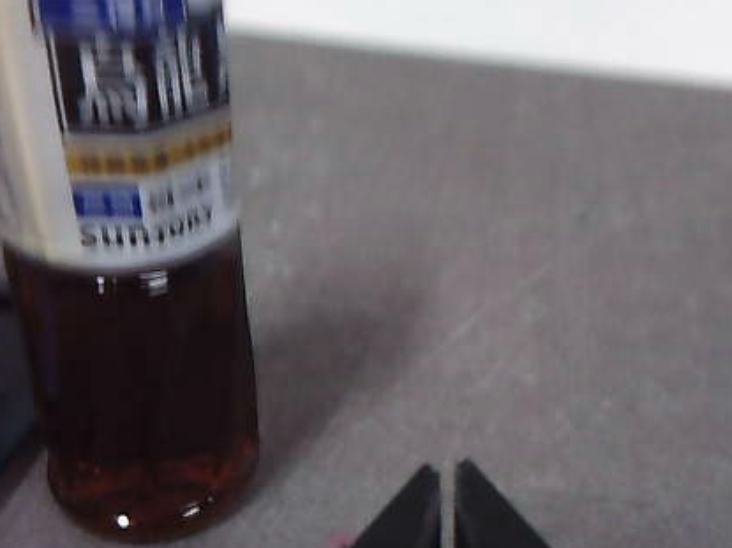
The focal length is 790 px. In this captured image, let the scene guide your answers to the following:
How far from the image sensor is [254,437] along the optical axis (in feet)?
0.851

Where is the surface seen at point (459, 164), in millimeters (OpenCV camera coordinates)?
(57, -67, 488)

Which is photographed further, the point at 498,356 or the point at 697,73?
the point at 697,73

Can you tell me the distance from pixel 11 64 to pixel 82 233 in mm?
39

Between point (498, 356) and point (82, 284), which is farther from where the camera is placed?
point (498, 356)

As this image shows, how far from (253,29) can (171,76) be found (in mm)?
536

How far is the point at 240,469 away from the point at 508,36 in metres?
0.503

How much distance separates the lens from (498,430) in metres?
0.292

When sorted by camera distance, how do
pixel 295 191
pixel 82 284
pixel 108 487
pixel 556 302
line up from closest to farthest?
pixel 82 284
pixel 108 487
pixel 556 302
pixel 295 191

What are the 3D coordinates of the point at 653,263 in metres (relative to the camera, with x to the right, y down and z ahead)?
(0.148, -0.006, 0.398)

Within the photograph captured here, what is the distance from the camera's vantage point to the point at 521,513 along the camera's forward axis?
0.259 meters

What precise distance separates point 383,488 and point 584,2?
494 millimetres

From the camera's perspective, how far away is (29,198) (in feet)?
0.610

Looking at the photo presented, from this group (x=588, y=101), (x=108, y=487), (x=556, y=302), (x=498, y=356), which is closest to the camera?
(x=108, y=487)

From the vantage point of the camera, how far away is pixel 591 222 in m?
0.432

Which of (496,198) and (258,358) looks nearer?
(258,358)

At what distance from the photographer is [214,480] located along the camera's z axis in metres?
0.244

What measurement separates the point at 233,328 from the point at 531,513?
11.7 centimetres

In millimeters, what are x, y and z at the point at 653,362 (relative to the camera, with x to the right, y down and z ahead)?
(123, 38, 329)

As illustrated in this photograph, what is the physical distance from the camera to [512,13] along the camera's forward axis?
25.39 inches

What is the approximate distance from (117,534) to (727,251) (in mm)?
329

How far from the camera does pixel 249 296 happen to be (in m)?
0.356

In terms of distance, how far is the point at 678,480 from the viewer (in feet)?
0.896
